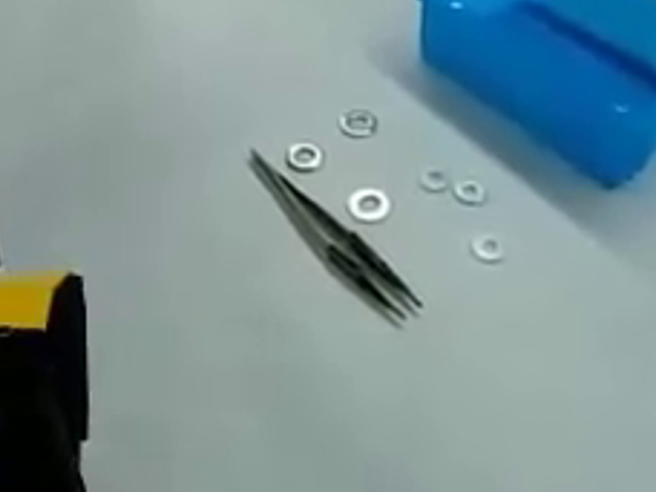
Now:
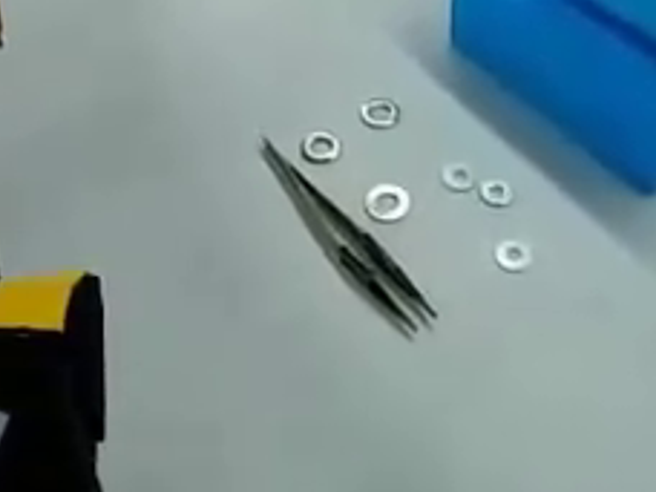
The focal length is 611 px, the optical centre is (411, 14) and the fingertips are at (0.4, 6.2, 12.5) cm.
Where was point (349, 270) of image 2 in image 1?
[337, 267]
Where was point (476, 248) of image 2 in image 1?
[454, 243]
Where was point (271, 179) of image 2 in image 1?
[260, 187]
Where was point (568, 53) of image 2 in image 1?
[533, 63]
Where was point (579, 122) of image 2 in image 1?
[545, 125]
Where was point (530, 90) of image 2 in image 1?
[498, 98]
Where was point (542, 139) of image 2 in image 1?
[510, 142]
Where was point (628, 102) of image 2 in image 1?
[589, 103]
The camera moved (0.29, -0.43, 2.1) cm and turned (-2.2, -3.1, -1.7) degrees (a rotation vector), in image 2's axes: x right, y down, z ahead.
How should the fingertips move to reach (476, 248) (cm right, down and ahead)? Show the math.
In image 1: (454, 243)
Lens distortion: significant, but it mostly cancels in the depth
With the camera's turn undone = (454, 243) rotated by (2.2, 3.1, 1.7) degrees = (480, 219)
Shift in y = 219 − 248 = -29 px
Pixels from centre = 219 − 14 = 205 px
Depth = (focal length × move down − pixels from centre × move ahead) ÷ shift = (611 × (-0.43) − 205 × 2.1) ÷ (-29) = (-262.73 − 430.5) ÷ (-29) = -693.23 ÷ (-29) = 23.9 cm
Right of the camera ≈ 2.7 cm
Down from the camera ≈ 9.7 cm
From the fingertips = (right, down, depth) − fingertips = (2.7, 9.7, 23.9) − (0.4, 6.2, 12.5) = (2.3, 3.5, 11.4) cm
Would closing now pinch that exact spot? no
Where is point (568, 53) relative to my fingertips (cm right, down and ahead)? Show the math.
In image 1: (533, 63)
Lens distortion: small
With the camera's turn undone = (533, 63) rotated by (2.2, 3.1, 1.7) degrees = (566, 44)
Shift in y = 44 − 53 = -9 px, too small to triangulate
Estimated depth ≈ 28.4 cm
Right of the camera ≈ 7.5 cm
Down from the camera ≈ 1.8 cm
From the fingertips = (right, down, depth) − fingertips = (7.5, 1.8, 28.4) − (0.4, 6.2, 12.5) = (7.1, -4.4, 15.9) cm
Would closing now pinch that exact spot? no
